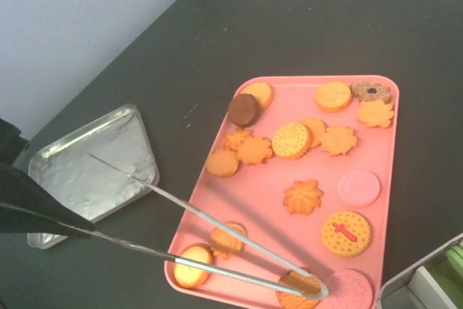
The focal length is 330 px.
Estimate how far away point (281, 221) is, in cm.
34.7
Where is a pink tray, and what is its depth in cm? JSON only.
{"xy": [230, 197], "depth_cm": 38.0}
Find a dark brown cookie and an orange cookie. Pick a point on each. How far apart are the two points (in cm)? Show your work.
Dark brown cookie: at (243, 111), depth: about 42.3 cm
Orange cookie: at (338, 140), depth: about 37.0 cm
Offset in the image plane: about 12.2 cm
Depth offset = 42.3 - 37.0 = 5.3 cm
Distance = sqrt(offset in the image plane^2 + depth offset^2) = sqrt(12.2^2 + 5.3^2) = 13.3 cm
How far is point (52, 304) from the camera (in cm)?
36.4
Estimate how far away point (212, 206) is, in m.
0.379
